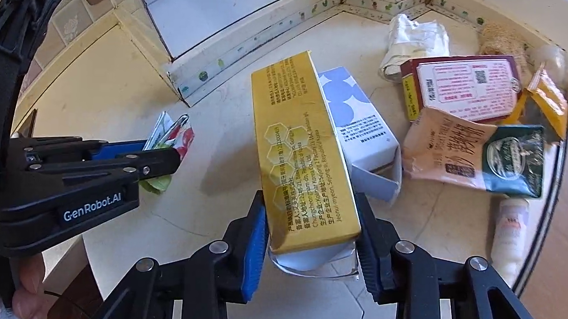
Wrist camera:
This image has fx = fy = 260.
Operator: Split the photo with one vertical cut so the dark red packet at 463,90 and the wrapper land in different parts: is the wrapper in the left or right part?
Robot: Left.
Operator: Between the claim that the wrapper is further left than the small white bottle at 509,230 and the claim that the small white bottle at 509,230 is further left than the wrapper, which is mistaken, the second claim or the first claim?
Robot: The second claim.
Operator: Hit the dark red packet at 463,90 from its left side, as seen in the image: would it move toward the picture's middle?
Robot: No.
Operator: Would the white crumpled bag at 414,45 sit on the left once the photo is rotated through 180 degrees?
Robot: Yes.
